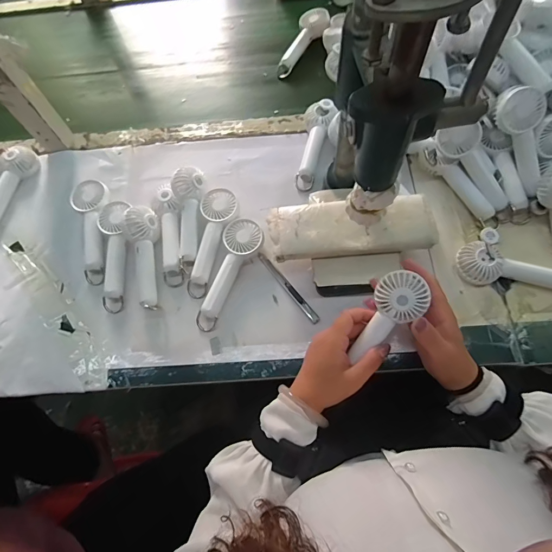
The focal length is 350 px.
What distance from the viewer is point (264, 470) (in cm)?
37.3

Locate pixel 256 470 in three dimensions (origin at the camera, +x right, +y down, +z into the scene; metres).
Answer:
(-0.020, 0.206, 0.373)

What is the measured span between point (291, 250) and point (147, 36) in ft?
2.023

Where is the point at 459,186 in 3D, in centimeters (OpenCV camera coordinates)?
(27.3, -13.4, 52.4)

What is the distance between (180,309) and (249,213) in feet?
0.596

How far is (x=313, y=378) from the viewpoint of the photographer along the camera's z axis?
1.294 ft

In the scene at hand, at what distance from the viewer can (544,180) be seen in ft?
1.532

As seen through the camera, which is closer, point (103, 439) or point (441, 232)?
point (441, 232)

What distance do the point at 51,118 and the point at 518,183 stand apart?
2.406ft

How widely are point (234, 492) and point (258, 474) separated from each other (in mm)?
29

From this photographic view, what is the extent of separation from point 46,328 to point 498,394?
0.577 metres

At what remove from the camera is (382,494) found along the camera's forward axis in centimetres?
28.8

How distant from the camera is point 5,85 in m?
0.507

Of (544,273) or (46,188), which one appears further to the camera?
(46,188)

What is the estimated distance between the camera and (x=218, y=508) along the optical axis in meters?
0.373

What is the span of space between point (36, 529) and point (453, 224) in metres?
0.749

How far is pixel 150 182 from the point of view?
58.1 cm

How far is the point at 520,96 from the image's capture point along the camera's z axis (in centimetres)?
47.8

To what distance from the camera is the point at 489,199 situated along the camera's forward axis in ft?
1.656

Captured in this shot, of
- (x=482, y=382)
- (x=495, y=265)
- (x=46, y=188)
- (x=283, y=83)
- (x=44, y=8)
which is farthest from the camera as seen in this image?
(x=44, y=8)

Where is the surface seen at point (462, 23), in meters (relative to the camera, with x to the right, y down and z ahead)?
(0.124, -0.168, 0.234)

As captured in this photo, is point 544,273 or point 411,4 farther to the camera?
point 544,273

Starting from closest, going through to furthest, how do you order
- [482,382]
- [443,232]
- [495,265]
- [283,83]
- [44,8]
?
1. [482,382]
2. [495,265]
3. [443,232]
4. [283,83]
5. [44,8]
